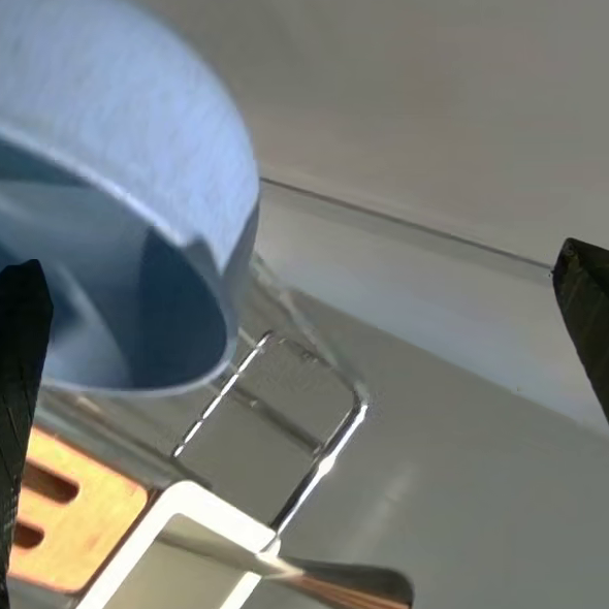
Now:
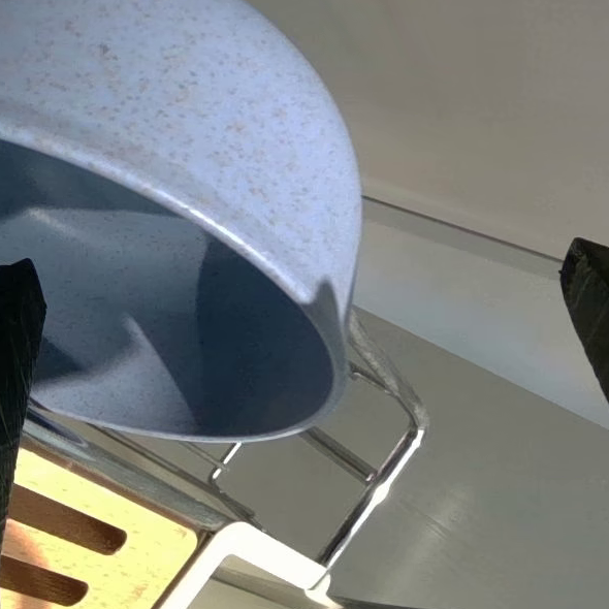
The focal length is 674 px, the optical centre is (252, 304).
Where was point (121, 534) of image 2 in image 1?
[74, 485]
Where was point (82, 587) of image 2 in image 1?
[39, 533]
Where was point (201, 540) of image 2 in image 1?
[151, 497]
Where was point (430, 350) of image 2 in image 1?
[382, 337]
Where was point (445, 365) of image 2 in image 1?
[395, 351]
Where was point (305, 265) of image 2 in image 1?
[193, 220]
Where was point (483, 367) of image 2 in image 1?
[429, 352]
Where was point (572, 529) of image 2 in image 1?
[500, 494]
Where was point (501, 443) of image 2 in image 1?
[441, 419]
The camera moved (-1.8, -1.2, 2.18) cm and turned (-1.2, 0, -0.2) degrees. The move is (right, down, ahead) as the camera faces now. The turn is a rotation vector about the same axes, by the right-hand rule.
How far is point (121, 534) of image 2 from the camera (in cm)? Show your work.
Match in image 1: (74, 485)
Lens distortion: small
Without the rotation = (74, 485) rotated by (1.2, 0, 0.2) degrees = (74, 469)
Shift in y = 469 - 534 = -65 px
Pixels from centre = 469 - 304 = 165 px
Depth = (focal length * move down - pixels from centre * move ahead) / shift = (674 * (-1.2) - 165 * 2.18) / (-65) = (-808.8 - 359.7) / (-65) = -1168.5 / (-65) = 18.0 cm
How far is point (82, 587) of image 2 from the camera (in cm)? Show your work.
Match in image 1: (39, 533)
Lens distortion: small
Without the rotation = (39, 533) rotated by (1.2, 0, 0.2) degrees = (40, 517)
Shift in y = 517 - 587 = -70 px
Pixels from centre = 517 - 304 = 213 px
Depth = (focal length * move down - pixels from centre * move ahead) / shift = (674 * (-1.2) - 213 * 2.18) / (-70) = (-808.8 - 464.34) / (-70) = -1273.14 / (-70) = 18.2 cm
